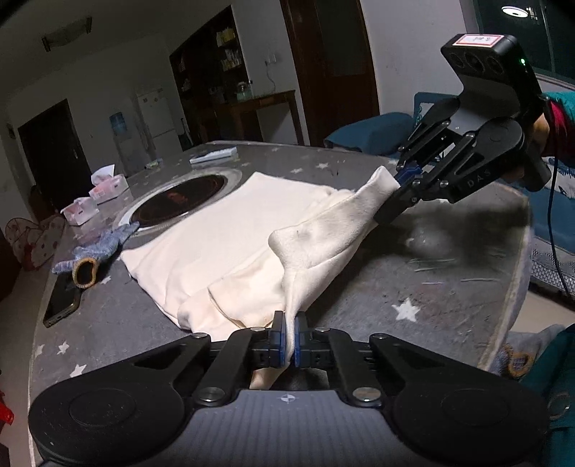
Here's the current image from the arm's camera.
The distance separating the cream garment located at (223, 230) and the spot at pixel (210, 189) is roughly 0.23 meters.
The camera is separated from the cream garment located at (223, 230) by 0.35 meters.
The camera is separated from the spot at pixel (210, 189) by 0.54 meters.
Ranking the grey star-printed table located at (449, 287) and the spot at pixel (149, 118) by depth, the farther comes out as the spot at pixel (149, 118).
The camera is separated from the spot at pixel (277, 93) by 2.28 meters.
The z-distance from the camera to the spot at pixel (391, 73) is 1.57 meters.
